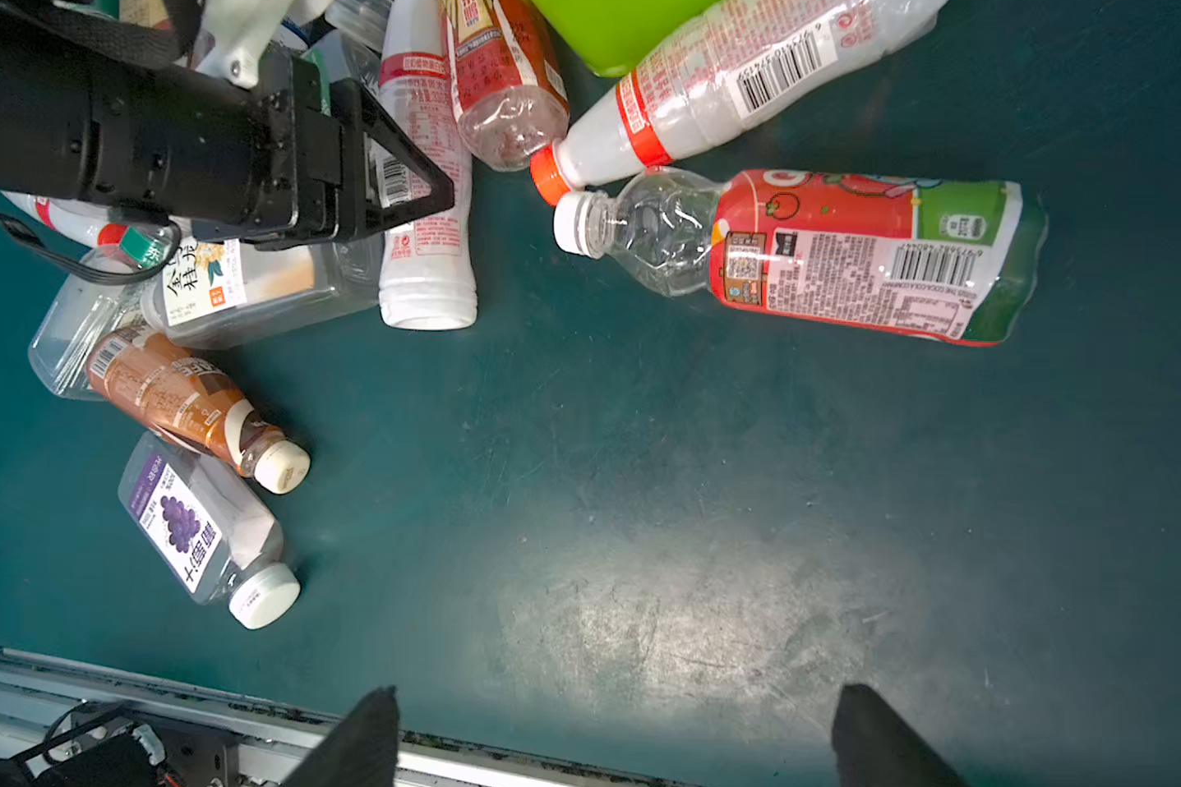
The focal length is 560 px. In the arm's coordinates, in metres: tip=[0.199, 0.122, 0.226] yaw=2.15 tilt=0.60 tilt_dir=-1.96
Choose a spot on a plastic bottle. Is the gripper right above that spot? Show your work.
Plastic bottle: at (868, 250)
Where the gripper would land: (747, 511)
Error right in the image ≈ 0.056 m
Error up in the image ≈ 0.109 m
Image right, in the arm's axes = (cos(yaw), sin(yaw)) = (cos(2.15), sin(2.15)) = (-0.547, 0.837)
Image up, in the arm's axes = (-sin(yaw), cos(yaw)) = (-0.837, -0.547)
Move = error right · image right + error up · image up = 0.056 · (-0.547, 0.837) + 0.109 · (-0.837, -0.547) = (-0.122, -0.013) m
Target = tip + move = (0.199, 0.122) + (-0.122, -0.013) = (0.077, 0.109) m
Distance to move = √((-0.122)² + (-0.013)²) = 0.123 m
Lined up (within 0.02 m)? 0.123 ≥ 0.02, so no
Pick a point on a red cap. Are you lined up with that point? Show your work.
Red cap: at (545, 165)
Where the gripper would land: (747, 511)
Error right in the image ≈ -0.103 m
Error up in the image ≈ 0.179 m
Image right, in the arm's axes = (cos(yaw), sin(yaw)) = (cos(2.15), sin(2.15)) = (-0.547, 0.837)
Image up, in the arm's axes = (-sin(yaw), cos(yaw)) = (-0.837, -0.547)
Move = error right · image right + error up · image up = -0.103 · (-0.547, 0.837) + 0.179 · (-0.837, -0.547) = (-0.093, -0.184) m
Target = tip + move = (0.199, 0.122) + (-0.093, -0.184) = (0.106, -0.062) m
Distance to move = √((-0.093)² + (-0.184)²) = 0.206 m
Lined up (within 0.02 m)? 0.206 ≥ 0.02, so no
